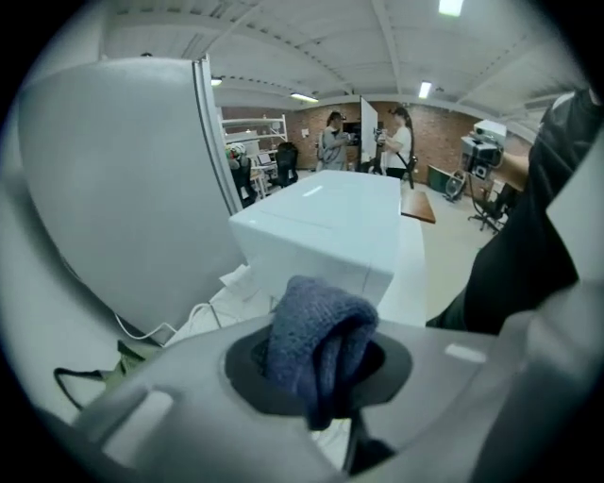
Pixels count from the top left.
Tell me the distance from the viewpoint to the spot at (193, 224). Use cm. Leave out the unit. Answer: 36.6
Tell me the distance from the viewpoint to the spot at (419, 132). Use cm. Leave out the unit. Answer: 281.3
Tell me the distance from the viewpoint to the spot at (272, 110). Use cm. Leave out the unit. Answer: 402.9
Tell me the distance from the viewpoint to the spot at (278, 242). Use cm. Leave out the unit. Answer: 21.0
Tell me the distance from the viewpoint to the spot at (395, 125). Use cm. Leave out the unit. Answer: 308.1
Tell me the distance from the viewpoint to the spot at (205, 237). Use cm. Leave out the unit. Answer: 41.1
